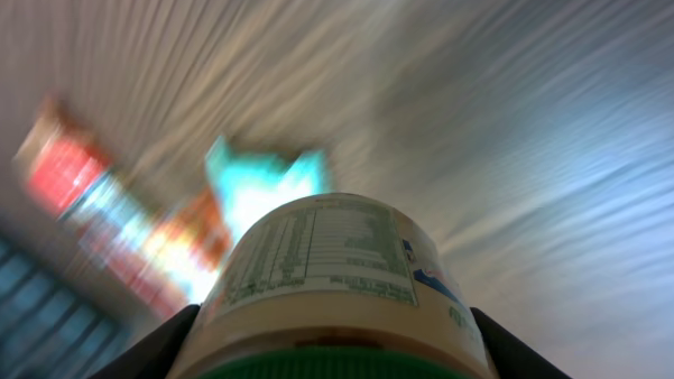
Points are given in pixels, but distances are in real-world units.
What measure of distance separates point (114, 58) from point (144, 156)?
7.9 cm

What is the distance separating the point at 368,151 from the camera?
20.4cm

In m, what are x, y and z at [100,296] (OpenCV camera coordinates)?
(-0.357, 0.162, 0.545)

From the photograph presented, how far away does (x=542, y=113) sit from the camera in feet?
0.516

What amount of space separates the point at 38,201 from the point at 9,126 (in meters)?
0.115

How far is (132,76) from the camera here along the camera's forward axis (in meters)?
0.240

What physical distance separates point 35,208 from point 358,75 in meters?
0.462

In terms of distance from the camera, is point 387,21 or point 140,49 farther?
point 140,49

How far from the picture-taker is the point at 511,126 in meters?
0.165

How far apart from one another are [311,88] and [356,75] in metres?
0.027

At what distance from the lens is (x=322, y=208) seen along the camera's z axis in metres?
0.095

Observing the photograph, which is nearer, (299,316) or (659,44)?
(299,316)

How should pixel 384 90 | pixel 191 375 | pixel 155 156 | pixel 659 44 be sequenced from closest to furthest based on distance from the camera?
pixel 191 375 → pixel 659 44 → pixel 384 90 → pixel 155 156

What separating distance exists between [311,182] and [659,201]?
170 millimetres

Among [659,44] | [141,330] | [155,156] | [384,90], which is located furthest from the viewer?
[141,330]

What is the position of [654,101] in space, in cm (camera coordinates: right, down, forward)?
(12.3, -3.4, 13.9)

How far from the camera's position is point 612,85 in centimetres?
14.1

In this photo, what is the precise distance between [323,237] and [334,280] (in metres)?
0.015

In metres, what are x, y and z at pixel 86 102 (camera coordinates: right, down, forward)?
(-0.189, -0.066, 0.274)

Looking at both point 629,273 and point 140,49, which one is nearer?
point 629,273

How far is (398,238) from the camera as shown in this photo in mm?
86

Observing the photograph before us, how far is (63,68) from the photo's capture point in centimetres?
26.1

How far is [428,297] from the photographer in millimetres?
69
